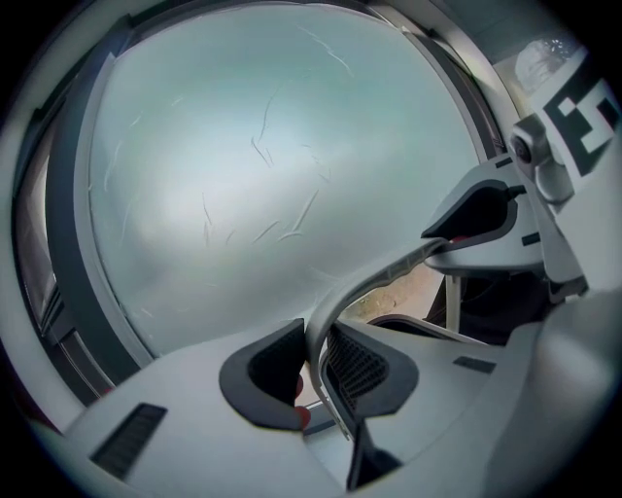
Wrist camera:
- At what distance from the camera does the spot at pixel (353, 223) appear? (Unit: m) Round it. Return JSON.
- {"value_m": 0.30}
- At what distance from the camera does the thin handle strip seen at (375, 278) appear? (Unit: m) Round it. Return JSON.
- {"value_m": 0.10}
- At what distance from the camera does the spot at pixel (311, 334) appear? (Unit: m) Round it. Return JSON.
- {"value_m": 0.09}
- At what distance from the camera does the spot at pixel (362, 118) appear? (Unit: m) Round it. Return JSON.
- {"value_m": 0.28}
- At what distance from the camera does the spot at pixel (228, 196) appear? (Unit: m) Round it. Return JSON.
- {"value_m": 0.24}
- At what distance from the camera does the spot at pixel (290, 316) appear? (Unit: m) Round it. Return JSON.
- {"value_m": 0.29}
